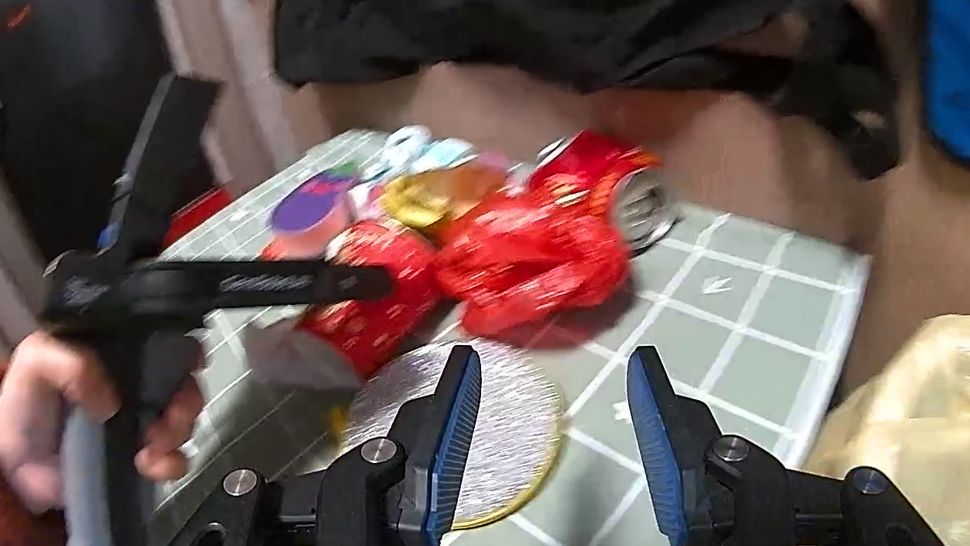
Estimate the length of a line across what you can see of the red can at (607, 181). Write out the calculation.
True size ≈ 10.5 cm
Edge pixels: (547, 146), (674, 221)
Size in pixels = √((674 − 547)² + (221 − 146)²) = 147 px
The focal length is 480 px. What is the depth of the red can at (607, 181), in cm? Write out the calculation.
Distance from the camera = focal length × true size ÷ size in pixels = 480 × 10.5 ÷ 147 = 34.3 cm
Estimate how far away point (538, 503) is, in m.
0.185
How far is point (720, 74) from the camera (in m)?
0.274
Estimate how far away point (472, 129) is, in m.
0.467
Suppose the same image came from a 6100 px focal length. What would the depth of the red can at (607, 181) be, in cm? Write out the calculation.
Distance from the camera = focal length × true size ÷ size in pixels = 6100 × 10.5 ÷ 147 = 435.7 cm
